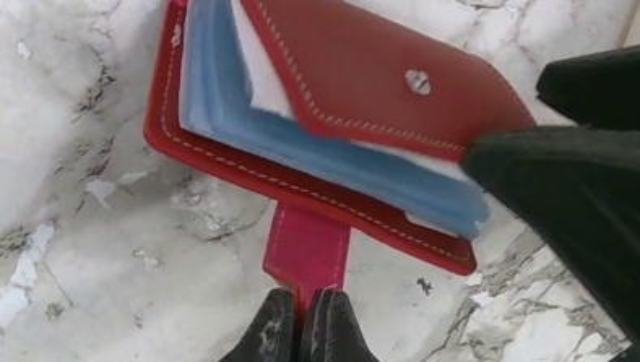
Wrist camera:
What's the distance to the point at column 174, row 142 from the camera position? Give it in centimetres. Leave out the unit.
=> 17.0
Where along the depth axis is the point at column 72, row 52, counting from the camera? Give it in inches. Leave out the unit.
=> 7.8
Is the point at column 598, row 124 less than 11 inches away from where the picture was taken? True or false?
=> true
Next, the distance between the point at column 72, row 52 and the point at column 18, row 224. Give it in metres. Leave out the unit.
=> 0.050
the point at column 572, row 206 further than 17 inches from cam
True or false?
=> false
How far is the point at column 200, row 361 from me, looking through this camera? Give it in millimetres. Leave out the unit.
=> 233
